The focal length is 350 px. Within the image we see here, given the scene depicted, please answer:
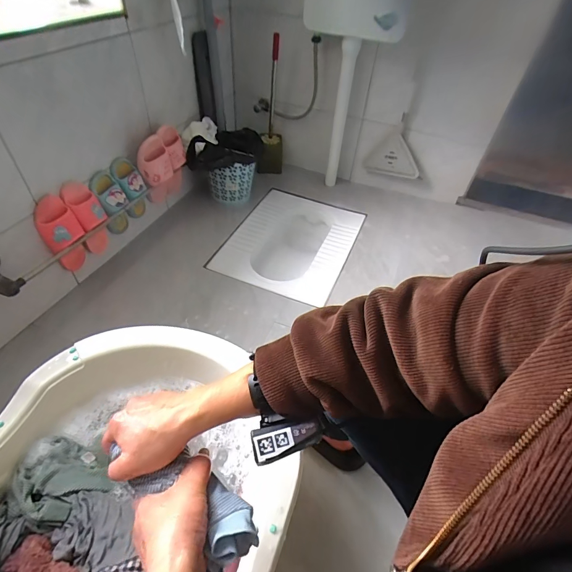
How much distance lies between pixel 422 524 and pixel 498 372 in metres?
0.12

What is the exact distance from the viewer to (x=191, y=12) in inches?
45.07

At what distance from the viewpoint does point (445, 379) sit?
260mm

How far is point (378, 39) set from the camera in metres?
1.27

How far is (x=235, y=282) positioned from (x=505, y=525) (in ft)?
3.40

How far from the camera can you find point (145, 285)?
1077 mm

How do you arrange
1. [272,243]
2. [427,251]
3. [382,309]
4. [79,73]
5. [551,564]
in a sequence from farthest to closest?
[272,243], [427,251], [79,73], [382,309], [551,564]

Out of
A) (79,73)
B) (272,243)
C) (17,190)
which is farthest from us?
(272,243)

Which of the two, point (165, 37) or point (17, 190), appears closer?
point (17, 190)

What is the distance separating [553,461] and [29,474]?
0.75 m

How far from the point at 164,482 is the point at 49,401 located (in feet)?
1.45

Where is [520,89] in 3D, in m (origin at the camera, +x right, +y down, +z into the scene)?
(1.273, -1.068, 1.885)

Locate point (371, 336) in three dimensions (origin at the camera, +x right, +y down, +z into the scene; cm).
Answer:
(7.5, 4.4, 30.6)

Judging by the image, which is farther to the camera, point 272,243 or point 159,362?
point 272,243

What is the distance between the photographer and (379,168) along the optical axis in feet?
4.96

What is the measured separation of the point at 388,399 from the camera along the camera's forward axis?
1.018 ft

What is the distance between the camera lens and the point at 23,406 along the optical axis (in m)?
0.61

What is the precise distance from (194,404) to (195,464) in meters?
0.06

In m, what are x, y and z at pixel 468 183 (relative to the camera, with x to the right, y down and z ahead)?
(0.842, -0.474, 1.601)

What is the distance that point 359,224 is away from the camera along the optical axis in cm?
142.4

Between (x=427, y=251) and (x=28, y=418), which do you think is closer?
(x=28, y=418)

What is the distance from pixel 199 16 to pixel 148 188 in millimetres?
592

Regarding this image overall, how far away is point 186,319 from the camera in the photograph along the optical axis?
1.03m
